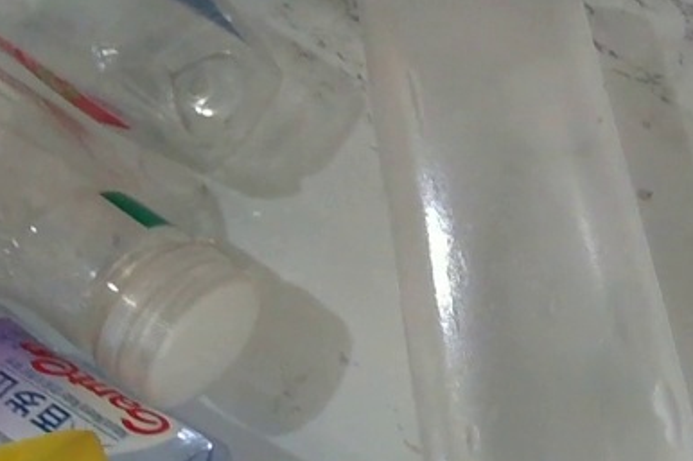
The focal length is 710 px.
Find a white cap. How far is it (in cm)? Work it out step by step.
Pixel: (184, 318)
Edges: (123, 382), (224, 255)
Size in pixels = sqrt((224 - 123)^2 + (382 - 255)^2) = 162 px
Physical size: about 3.8 cm
Depth = focal length * physical size / size in pixels = 710 * 3.8 / 162 = 16.7 cm
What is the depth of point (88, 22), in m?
0.196
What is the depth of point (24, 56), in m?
0.192
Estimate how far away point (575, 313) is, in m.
0.140
